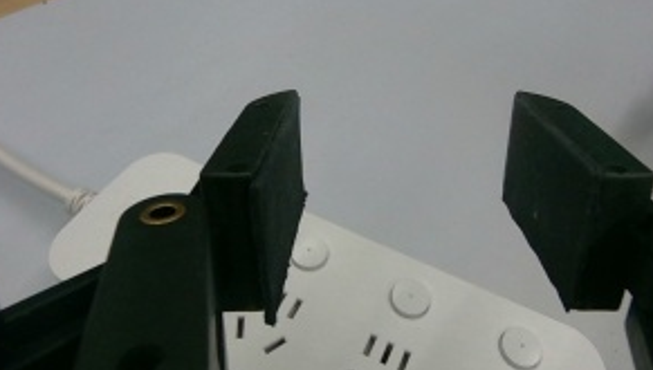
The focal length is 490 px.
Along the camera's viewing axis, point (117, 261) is 0.068 m out.
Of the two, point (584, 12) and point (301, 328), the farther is point (584, 12).
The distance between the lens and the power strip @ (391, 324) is 0.175 m.
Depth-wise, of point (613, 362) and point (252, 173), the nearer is point (252, 173).
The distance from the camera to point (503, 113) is 0.288 m.
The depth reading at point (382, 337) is 0.172 m.
